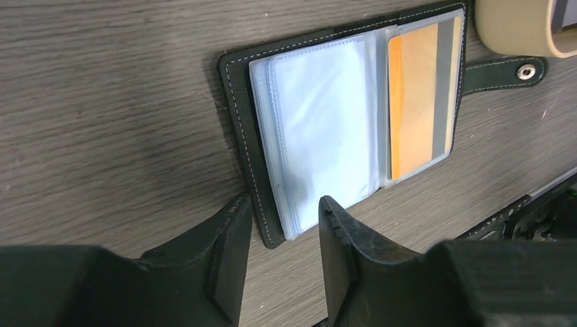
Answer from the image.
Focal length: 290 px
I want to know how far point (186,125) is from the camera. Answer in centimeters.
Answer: 12.3 cm
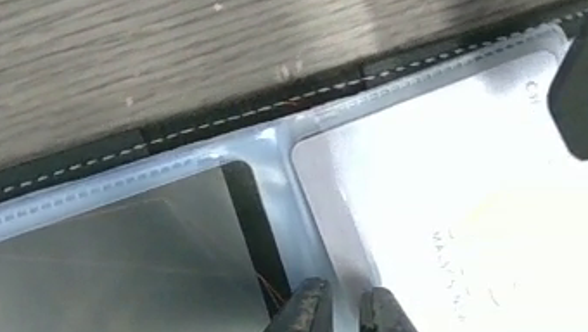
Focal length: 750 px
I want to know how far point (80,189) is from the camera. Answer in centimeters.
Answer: 13.6 cm
